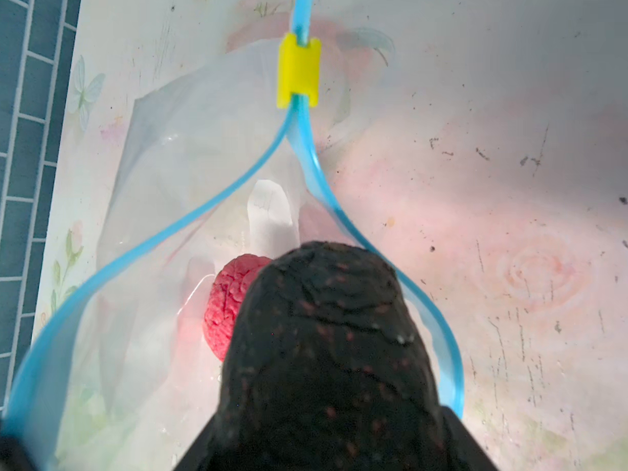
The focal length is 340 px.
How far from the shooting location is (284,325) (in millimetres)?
73

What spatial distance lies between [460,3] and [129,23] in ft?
1.406

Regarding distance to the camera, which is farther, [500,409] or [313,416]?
[500,409]

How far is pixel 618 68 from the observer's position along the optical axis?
6.42 inches

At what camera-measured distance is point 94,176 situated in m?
0.489

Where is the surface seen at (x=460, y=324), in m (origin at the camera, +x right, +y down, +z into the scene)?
(0.087, 0.049, 0.202)

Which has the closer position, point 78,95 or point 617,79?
point 617,79

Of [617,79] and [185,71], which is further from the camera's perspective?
[185,71]

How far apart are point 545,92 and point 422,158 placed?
2.86 inches

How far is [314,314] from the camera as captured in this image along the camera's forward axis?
74 millimetres

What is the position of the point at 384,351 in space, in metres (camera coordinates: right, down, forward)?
(0.015, 0.022, 0.071)

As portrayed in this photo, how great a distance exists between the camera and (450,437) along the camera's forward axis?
7.9cm

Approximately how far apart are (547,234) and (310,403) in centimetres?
17.0

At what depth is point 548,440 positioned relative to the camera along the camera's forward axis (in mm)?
174

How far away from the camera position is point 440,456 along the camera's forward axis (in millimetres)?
68

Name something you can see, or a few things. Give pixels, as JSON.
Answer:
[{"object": "yellow slider", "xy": [298, 72]}]

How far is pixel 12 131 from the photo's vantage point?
560 millimetres

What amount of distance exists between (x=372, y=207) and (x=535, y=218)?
9.7 centimetres
